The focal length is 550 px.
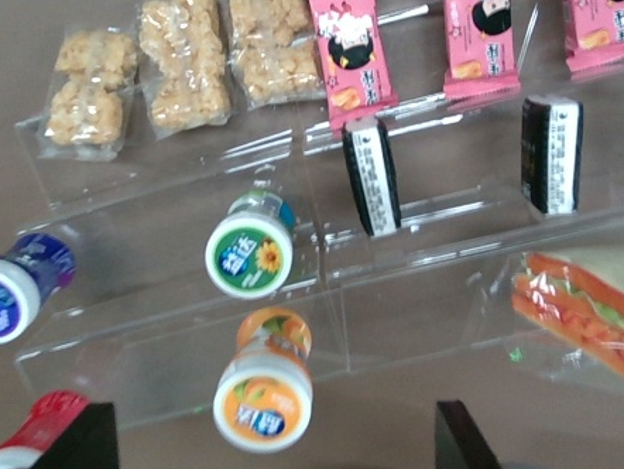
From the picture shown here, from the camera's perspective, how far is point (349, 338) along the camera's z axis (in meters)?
0.54

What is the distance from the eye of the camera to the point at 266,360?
12.13 inches

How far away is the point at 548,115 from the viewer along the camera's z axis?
34.5cm

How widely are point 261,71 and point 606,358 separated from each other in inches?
12.17

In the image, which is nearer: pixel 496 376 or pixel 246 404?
pixel 246 404

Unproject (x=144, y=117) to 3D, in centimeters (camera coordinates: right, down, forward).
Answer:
(-14.9, -10.4, 48.1)

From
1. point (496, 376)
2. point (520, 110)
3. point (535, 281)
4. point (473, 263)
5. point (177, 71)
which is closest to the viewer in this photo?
point (535, 281)

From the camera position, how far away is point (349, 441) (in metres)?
0.58

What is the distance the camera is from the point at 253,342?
0.34 metres

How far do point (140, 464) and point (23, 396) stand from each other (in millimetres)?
143

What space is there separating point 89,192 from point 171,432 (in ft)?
0.88

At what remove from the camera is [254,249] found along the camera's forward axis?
1.137 ft

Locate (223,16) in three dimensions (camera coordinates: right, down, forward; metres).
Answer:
(-0.075, -0.185, 0.455)

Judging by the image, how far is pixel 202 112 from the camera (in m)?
0.43

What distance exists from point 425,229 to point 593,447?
308 mm

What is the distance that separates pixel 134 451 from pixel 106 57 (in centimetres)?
40.9

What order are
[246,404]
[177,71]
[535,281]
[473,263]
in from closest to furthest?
1. [246,404]
2. [535,281]
3. [177,71]
4. [473,263]

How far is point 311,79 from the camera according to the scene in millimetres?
419

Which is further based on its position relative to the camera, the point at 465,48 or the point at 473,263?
the point at 473,263

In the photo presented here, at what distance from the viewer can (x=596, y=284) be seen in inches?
12.15

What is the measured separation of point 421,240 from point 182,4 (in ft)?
0.96

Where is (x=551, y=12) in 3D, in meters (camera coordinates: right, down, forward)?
(0.203, -0.188, 0.451)

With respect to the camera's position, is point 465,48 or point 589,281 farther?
point 465,48
